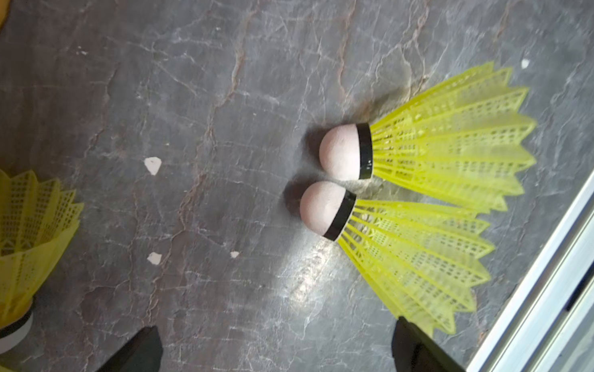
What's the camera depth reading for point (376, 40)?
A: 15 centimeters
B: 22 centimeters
A
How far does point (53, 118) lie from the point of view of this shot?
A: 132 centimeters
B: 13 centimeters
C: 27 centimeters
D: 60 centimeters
B
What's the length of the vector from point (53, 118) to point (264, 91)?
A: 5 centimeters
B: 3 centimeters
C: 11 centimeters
C
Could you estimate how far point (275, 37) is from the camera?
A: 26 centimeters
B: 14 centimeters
B
